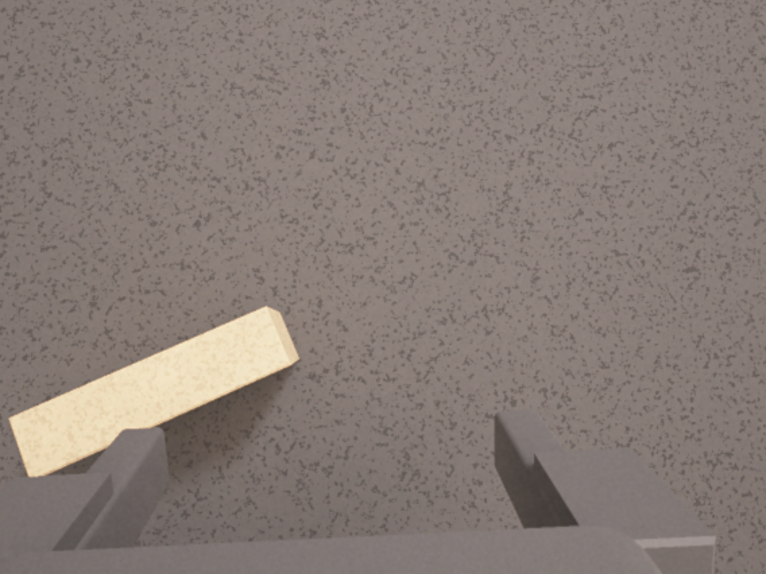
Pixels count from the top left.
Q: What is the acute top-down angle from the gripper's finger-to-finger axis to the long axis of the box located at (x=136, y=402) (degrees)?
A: 21
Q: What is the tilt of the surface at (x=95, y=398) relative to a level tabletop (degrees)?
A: 0
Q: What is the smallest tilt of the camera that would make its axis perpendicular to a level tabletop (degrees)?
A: 8
